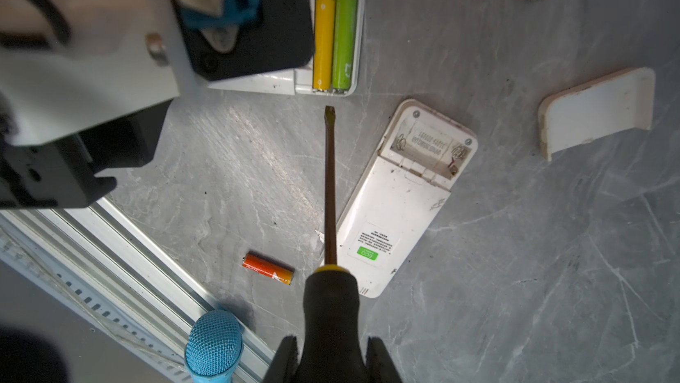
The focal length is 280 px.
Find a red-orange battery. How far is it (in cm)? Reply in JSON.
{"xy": [255, 264], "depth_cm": 22.7}
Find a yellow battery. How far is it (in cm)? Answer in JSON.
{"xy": [326, 2], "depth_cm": 14.5}
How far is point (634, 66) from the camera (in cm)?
15.9
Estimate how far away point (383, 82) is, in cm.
17.1
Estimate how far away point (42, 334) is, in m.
0.29
